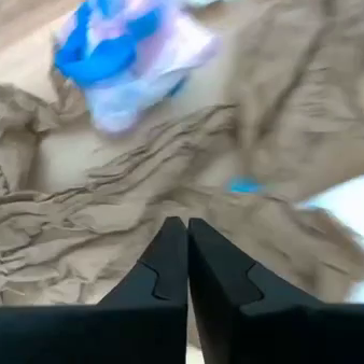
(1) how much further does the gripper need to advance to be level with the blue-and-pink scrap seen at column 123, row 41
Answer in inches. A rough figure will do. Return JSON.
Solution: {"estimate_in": 1}
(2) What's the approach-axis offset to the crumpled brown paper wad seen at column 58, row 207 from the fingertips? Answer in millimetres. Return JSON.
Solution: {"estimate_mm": 31}
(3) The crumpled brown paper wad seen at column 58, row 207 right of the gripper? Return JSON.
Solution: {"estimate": false}
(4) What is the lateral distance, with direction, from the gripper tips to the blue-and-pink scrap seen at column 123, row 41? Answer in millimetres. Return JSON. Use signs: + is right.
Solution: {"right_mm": -21}
